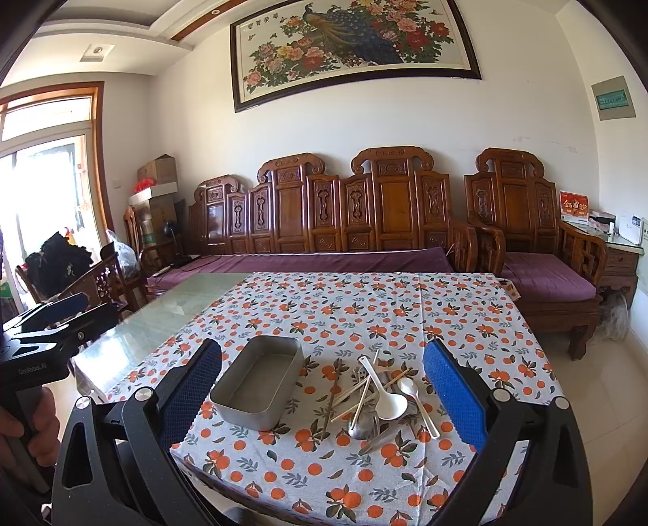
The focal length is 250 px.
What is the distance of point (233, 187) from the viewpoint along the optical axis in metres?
1.81

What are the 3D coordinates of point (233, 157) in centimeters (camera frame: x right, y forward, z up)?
(-72.0, 176.2, 92.8)

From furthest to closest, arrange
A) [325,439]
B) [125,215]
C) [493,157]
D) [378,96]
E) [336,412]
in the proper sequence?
1. [125,215]
2. [378,96]
3. [493,157]
4. [336,412]
5. [325,439]

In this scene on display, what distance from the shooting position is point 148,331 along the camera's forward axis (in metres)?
0.68

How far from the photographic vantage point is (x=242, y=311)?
0.76 metres

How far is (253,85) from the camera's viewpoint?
57.53 inches

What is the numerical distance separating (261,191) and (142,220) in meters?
1.15

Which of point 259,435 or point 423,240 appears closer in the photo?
point 259,435

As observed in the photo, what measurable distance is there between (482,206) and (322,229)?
1.04m

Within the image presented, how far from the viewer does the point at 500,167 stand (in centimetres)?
115.0

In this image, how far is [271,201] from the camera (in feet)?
5.64

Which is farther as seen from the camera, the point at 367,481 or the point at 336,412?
the point at 336,412

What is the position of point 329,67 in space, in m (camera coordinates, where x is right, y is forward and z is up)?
(0.049, 1.269, 1.394)

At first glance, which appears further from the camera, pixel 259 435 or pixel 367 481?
pixel 259 435

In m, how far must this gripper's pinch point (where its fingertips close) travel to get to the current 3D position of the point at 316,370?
0.40

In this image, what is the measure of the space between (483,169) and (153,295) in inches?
97.32

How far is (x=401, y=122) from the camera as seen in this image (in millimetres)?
1315

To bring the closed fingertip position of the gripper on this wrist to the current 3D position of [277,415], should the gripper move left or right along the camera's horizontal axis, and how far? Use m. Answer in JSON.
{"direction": "left", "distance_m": 0.077}

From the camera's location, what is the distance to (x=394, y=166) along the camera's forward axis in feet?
4.58

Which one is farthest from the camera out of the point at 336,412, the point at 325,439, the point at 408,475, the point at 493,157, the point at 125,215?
the point at 125,215

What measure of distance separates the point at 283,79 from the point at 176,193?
145.5cm

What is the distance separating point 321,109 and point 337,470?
181.1cm

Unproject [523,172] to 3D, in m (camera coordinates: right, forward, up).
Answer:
(1.266, 1.092, 0.631)

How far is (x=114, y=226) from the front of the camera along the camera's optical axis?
169.1cm

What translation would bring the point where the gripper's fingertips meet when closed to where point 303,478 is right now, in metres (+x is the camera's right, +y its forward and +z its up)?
(-0.028, 0.136, -0.255)

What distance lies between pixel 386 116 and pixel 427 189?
54.2 cm

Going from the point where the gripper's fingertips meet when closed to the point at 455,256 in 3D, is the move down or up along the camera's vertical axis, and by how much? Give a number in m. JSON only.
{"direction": "up", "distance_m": 0.120}
